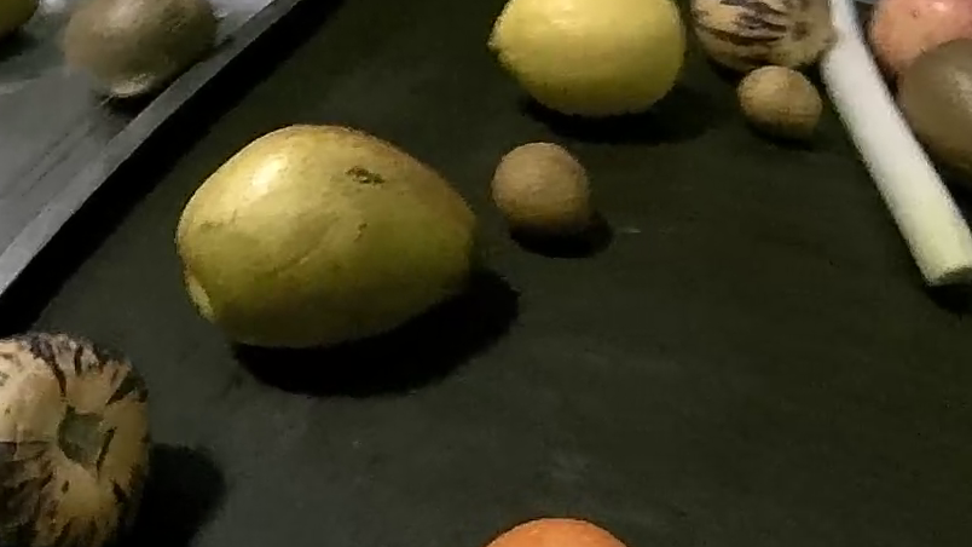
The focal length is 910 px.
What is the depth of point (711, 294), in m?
0.247
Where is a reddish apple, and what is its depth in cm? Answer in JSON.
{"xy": [941, 18], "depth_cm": 31.0}
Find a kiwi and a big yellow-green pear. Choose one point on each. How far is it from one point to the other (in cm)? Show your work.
Kiwi: pixel (140, 30), depth: about 28.2 cm
Big yellow-green pear: pixel (322, 236), depth: about 18.5 cm
Gap in the image plane: about 13.7 cm
Depth gap = 28.2 - 18.5 = 9.7 cm
Straight-line distance = sqrt(gap in the image plane^2 + depth gap^2) = sqrt(13.7^2 + 9.7^2) = 16.8 cm
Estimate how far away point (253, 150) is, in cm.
19.0
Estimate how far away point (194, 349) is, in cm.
22.0
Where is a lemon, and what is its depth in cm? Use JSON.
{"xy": [590, 36], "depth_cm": 27.2}
